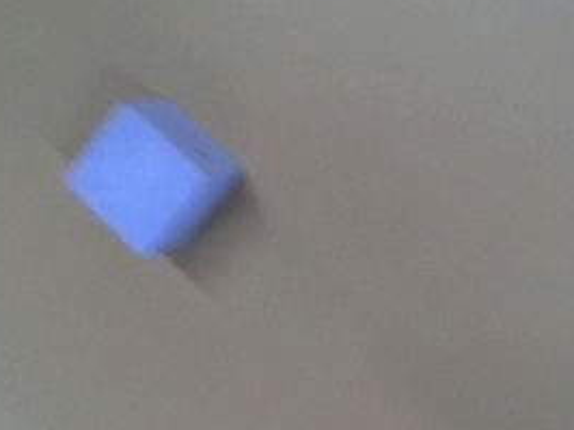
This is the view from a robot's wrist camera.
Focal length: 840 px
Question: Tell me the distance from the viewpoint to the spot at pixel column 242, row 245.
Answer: approximately 0.508 m

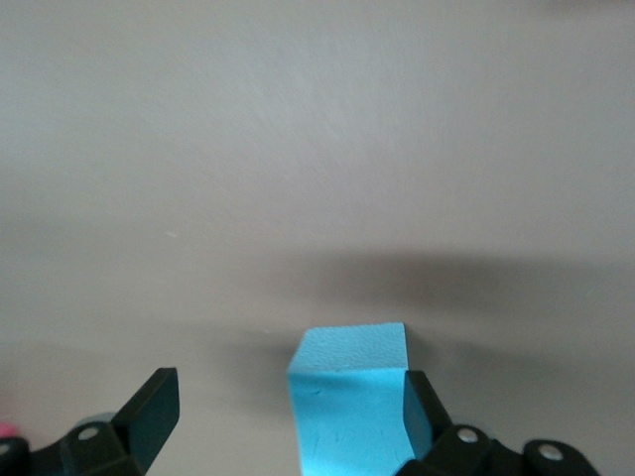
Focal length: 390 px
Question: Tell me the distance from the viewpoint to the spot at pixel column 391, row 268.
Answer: approximately 0.233 m

